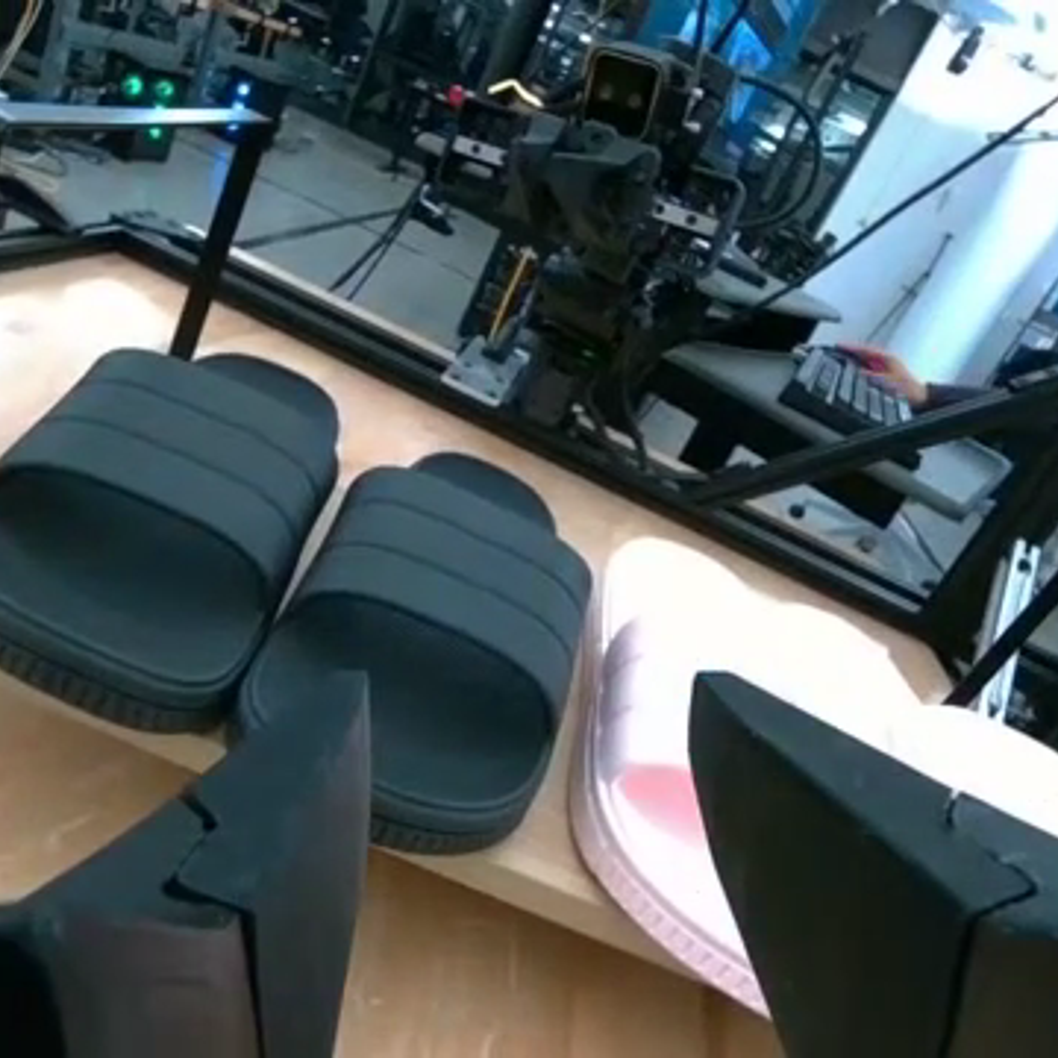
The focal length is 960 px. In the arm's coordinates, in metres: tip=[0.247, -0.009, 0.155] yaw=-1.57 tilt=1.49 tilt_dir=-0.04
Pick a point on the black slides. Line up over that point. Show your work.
Black slides: pixel (260, 574)
Where the gripper would land: below the image
Gap right in the image ≈ -0.032 m
Gap up in the image ≈ 0.159 m
Image right, in the arm's axes = (cos(yaw), sin(yaw)) = (cos(-1.57), sin(-1.57)) = (0.001, -1.000)
Image up, in the arm's axes = (-sin(yaw), cos(yaw)) = (1.000, 0.001)
Move = gap right * image right + gap up * image up = -0.032 * (0.001, -1.000) + 0.159 * (1.000, 0.001) = (0.159, 0.032) m
Goal = tip + move = (0.247, -0.009) + (0.159, 0.032) = (0.406, 0.023) m
Distance to move = sqrt(0.159^2 + 0.032^2) = 0.162 m
Lined up before the move (within 0.02 m)? 0.162 >= 0.02, so no
